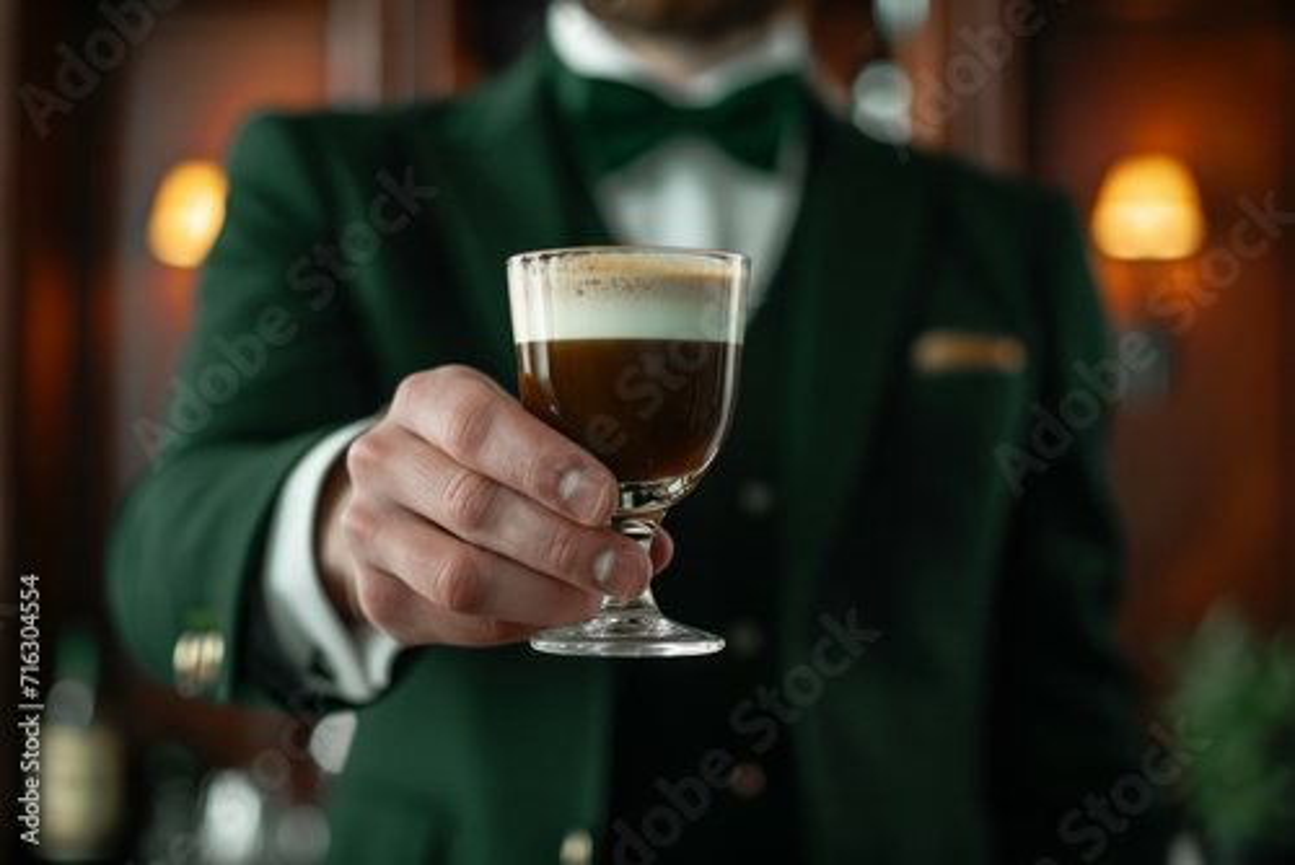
Which is further into the scene, the green bow tie or the blurred wall lamp at (1146, 242)?
Answer: blurred wall lamp
How far from the camera would you say the dark coffee drink is (cm)? A rough figure will do. Number only.
Answer: 69
Estimate how far from the lens the suit lapel at (843, 335) is. Use cm. A rough figure will do. Number only.
Answer: 97
Order the point at (1205, 449) and the white shirt cuff by distance to the camera: which is closest?
Answer: white shirt cuff
Give the depth of the point at (312, 555) relative to the camera. Use cm. A rough figure will do. Number only.
Answer: 75
